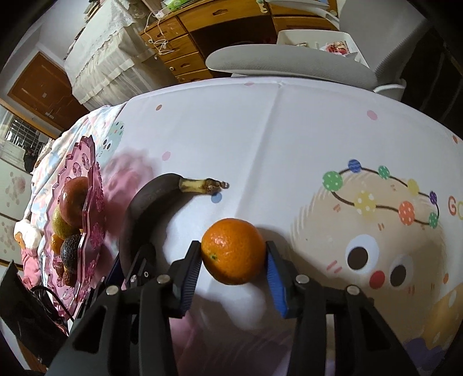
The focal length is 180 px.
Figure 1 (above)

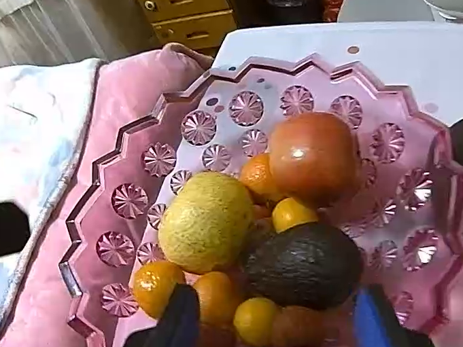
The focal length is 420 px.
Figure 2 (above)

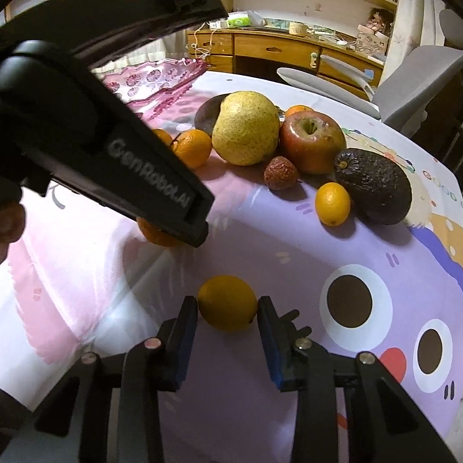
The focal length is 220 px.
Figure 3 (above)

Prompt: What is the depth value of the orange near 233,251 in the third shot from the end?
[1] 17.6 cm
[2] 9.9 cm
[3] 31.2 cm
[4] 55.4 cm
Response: 2

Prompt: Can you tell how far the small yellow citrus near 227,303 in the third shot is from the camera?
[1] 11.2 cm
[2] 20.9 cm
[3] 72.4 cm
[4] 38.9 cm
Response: 1

